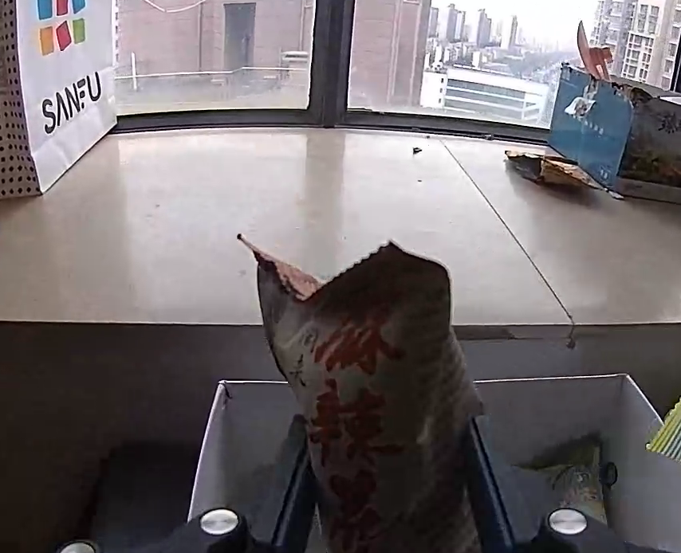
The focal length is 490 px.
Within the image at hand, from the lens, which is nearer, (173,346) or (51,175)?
(173,346)

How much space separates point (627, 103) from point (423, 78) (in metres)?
0.363

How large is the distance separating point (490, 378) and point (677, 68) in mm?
853

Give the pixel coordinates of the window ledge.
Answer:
(323, 213)

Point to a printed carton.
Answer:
(664, 141)

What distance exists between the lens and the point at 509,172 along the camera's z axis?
64.6 centimetres

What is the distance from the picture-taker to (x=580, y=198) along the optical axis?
584 millimetres

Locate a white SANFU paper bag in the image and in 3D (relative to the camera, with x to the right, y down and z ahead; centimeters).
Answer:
(43, 37), at (-39.2, -31.0, 49.5)

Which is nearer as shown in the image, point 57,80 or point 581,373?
point 581,373

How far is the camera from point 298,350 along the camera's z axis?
103 mm

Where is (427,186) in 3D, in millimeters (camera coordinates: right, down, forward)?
(102, -109, 575)

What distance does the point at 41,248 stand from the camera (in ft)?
1.362

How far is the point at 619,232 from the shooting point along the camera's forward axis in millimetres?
501

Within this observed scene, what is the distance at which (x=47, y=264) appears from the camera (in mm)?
390

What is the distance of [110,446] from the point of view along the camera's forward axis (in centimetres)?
38.1

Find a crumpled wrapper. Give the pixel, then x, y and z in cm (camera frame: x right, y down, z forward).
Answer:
[550, 170], at (27.0, -14.2, 58.8)

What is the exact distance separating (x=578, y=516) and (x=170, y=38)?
882 mm

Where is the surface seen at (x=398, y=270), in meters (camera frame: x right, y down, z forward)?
(0.011, -0.001, 0.093)

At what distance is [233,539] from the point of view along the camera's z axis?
0.077 meters

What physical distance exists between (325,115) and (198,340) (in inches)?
22.26

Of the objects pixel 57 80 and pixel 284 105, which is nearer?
pixel 57 80

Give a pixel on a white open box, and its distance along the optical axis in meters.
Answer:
(634, 403), 0.292 meters
